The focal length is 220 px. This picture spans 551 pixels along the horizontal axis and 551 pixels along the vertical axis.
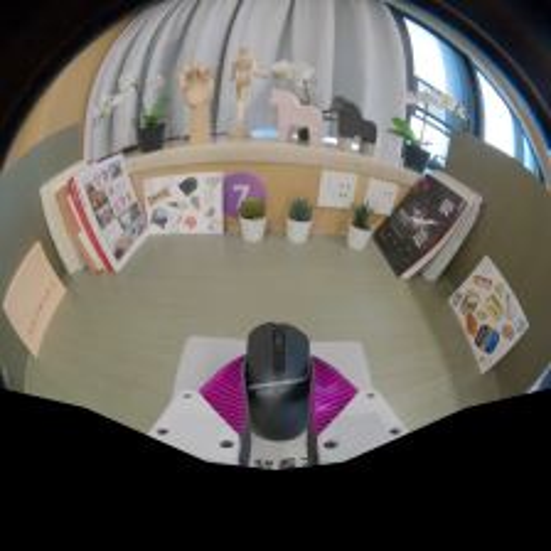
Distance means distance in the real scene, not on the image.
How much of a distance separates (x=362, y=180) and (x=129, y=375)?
586 mm

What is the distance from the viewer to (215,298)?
0.346m

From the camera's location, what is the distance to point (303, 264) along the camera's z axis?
43.1 cm

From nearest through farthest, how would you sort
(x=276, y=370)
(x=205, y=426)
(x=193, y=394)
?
(x=205, y=426) < (x=193, y=394) < (x=276, y=370)

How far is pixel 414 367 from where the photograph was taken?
257mm

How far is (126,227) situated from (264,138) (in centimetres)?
43.1

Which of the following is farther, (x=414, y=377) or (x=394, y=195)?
(x=394, y=195)

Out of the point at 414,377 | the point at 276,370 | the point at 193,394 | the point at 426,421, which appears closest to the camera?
the point at 193,394

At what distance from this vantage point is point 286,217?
50.4cm

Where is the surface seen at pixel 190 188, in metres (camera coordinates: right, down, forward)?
(-0.195, -0.199, 0.439)

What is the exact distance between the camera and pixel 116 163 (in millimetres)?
343

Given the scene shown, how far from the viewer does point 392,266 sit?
44.3 cm

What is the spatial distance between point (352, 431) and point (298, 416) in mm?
65

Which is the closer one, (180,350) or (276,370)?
(276,370)

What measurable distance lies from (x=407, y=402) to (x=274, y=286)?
292 millimetres

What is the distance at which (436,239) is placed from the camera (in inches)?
13.70

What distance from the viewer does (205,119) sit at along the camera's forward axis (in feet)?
1.286

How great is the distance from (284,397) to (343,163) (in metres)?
0.464

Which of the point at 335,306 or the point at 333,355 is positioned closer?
the point at 333,355

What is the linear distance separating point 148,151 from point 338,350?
611 millimetres

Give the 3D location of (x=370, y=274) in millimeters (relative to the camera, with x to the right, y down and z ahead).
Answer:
(197, -1, 422)

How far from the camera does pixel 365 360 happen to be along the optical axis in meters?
0.272

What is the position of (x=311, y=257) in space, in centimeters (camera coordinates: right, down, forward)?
(7.5, -3.8, 45.2)
